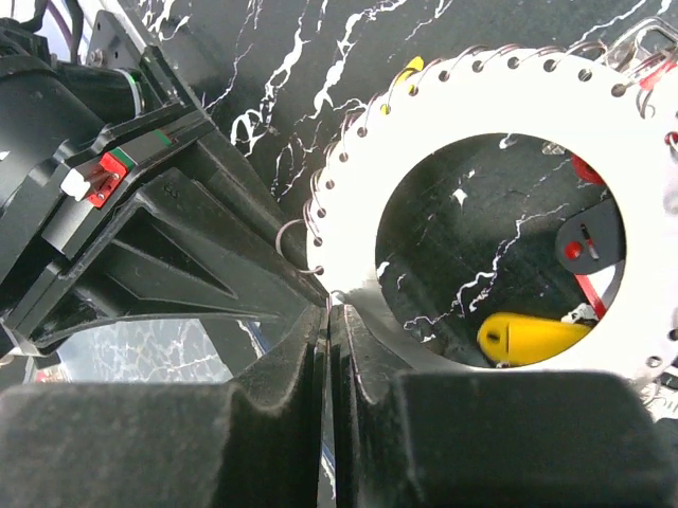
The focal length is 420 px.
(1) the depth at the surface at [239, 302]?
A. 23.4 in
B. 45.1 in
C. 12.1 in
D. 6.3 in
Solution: D. 6.3 in
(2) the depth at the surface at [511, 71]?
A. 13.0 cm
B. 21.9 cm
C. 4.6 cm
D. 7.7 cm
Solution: A. 13.0 cm
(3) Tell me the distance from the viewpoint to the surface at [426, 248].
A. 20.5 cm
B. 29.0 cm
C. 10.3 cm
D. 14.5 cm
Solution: A. 20.5 cm
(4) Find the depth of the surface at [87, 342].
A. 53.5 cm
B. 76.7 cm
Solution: A. 53.5 cm
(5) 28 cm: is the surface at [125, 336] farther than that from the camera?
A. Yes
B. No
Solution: A. Yes
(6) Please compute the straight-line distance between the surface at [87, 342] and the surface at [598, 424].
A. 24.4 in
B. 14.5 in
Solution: A. 24.4 in
